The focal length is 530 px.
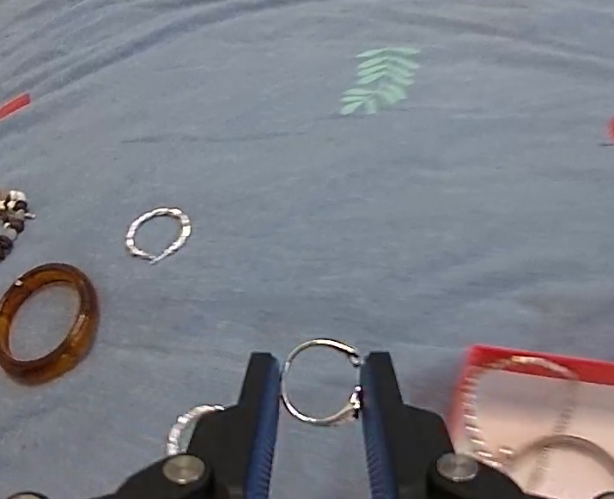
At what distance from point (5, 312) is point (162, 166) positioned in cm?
14.7

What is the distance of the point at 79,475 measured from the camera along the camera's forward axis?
228 millimetres

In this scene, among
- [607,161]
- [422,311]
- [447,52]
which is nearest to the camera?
[422,311]

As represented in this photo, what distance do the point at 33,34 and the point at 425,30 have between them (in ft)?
1.566

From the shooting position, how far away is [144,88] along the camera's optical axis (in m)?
0.430

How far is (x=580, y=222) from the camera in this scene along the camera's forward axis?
11.10 inches

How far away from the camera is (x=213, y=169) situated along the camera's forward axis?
0.347 meters

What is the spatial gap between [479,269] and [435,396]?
7.8 cm

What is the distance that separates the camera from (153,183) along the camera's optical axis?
346 mm

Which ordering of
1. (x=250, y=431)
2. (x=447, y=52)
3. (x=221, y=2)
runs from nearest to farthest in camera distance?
1. (x=250, y=431)
2. (x=447, y=52)
3. (x=221, y=2)

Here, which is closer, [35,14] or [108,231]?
[108,231]

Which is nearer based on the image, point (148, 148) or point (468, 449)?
point (468, 449)

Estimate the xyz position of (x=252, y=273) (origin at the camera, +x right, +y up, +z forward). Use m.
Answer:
(-0.030, -0.013, 0.289)

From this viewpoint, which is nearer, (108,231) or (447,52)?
(108,231)

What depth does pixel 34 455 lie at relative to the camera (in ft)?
0.781

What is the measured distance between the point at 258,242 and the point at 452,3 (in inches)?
13.09

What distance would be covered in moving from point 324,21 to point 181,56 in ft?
0.450

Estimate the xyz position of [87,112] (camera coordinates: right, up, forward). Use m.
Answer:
(-0.192, 0.117, 0.422)

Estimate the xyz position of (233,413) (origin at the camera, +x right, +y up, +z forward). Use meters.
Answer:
(-0.014, -0.031, 0.097)

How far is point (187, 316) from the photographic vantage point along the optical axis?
277 millimetres

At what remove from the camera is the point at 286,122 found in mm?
370

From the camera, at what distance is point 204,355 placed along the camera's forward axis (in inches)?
10.26

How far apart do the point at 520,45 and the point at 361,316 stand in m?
0.302
